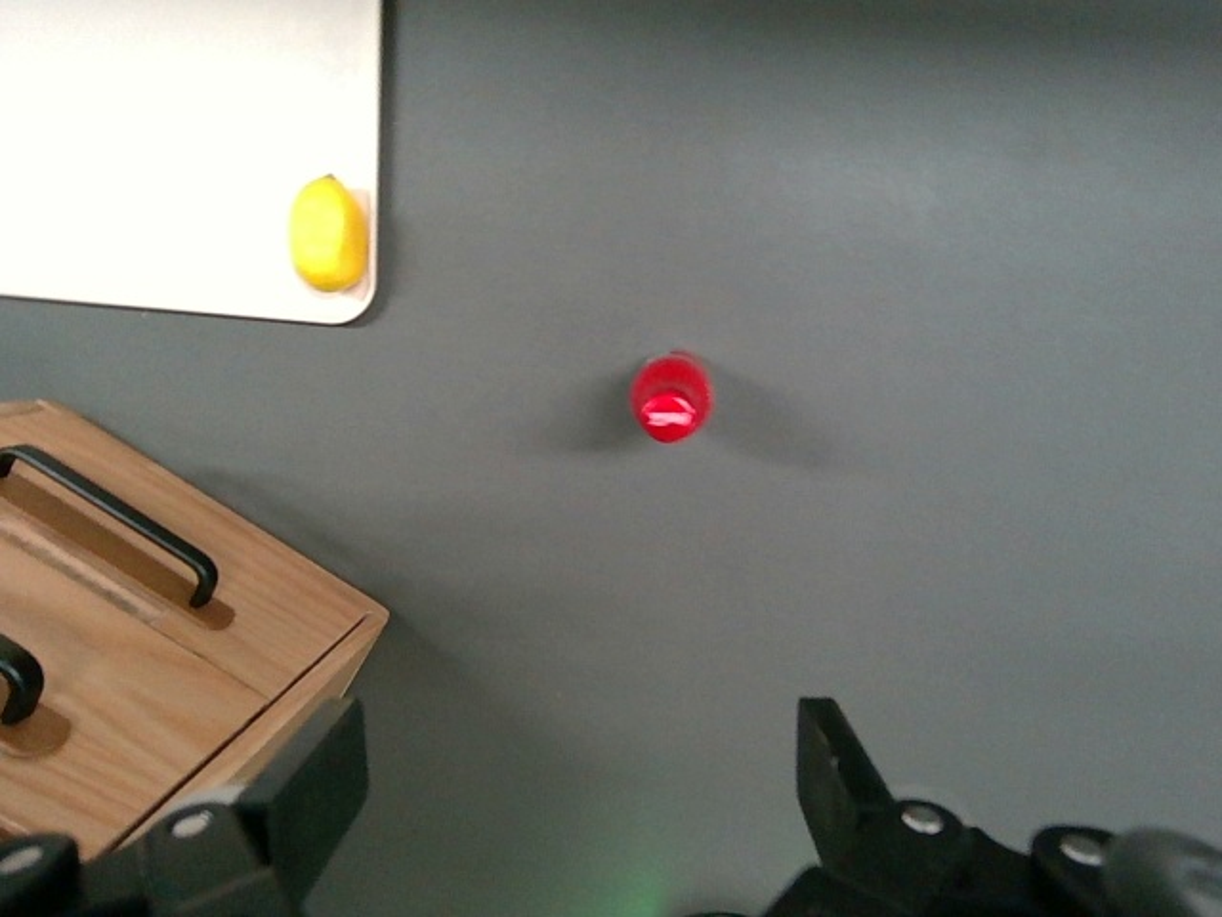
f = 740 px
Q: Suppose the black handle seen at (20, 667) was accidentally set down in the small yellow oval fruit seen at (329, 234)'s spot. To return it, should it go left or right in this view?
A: left
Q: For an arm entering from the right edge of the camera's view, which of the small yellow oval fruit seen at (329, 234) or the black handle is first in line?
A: the small yellow oval fruit
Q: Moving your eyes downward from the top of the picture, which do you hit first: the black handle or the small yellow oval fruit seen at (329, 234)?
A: the small yellow oval fruit
